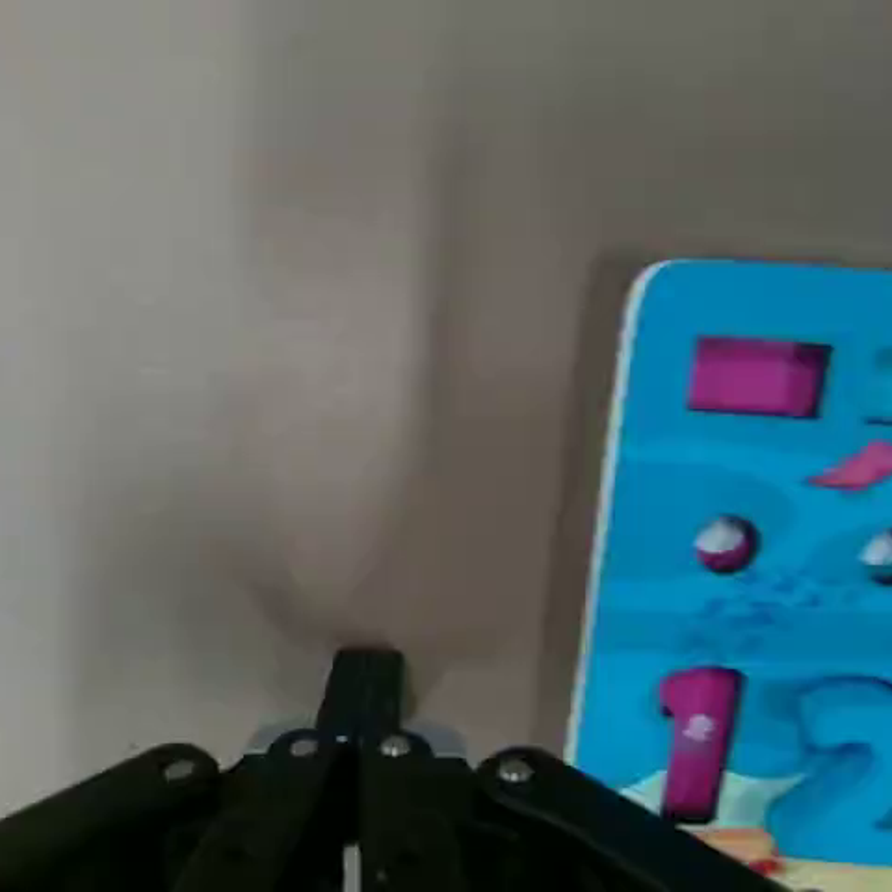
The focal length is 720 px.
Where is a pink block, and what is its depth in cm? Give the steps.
Position in the image: (747, 376)
Endpoints: (691, 372), (823, 381)
Size in pixels = sqrt((823 - 691)^2 + (381 - 372)^2) = 132 px
Physical size: about 2.4 cm
Distance = focal length * physical size / size in pixels = 720 * 2.4 / 132 = 13.1 cm
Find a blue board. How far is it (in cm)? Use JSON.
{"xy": [798, 567], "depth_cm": 13.5}
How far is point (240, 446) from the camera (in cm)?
14.3
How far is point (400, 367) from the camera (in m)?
0.139
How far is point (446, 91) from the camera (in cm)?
12.7
